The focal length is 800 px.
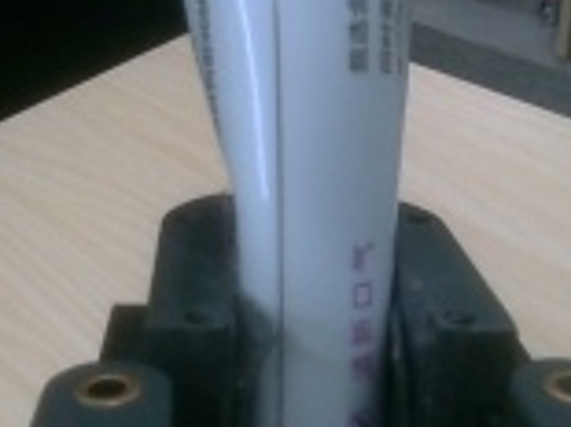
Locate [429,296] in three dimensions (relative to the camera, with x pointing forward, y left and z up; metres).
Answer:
(0.083, -0.014, -0.008)

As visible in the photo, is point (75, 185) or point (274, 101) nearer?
point (274, 101)

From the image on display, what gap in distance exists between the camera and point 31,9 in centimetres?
61.9

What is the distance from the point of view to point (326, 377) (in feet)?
0.274

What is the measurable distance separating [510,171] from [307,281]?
404 mm

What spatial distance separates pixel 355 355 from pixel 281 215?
0.68 inches

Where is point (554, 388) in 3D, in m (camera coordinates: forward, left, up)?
(0.074, -0.024, -0.016)

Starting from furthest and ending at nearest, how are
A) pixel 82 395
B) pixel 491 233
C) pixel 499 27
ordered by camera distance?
pixel 499 27 → pixel 491 233 → pixel 82 395

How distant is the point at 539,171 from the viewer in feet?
1.517

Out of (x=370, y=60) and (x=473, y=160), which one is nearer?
(x=370, y=60)

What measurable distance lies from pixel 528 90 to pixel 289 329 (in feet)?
5.706

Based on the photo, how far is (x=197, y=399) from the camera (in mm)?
75

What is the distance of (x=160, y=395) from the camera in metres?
0.069

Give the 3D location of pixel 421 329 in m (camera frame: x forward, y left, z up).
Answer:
(0.081, -0.013, -0.011)

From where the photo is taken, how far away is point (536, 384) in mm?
75

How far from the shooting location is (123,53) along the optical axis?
690mm

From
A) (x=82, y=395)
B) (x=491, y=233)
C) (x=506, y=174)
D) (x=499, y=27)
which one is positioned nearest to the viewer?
(x=82, y=395)

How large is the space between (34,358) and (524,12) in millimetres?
1849

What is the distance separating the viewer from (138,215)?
0.462m

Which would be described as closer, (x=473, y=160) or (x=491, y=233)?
(x=491, y=233)

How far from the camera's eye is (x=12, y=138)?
542 millimetres

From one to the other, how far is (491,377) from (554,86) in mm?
1749

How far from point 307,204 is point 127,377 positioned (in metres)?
0.024
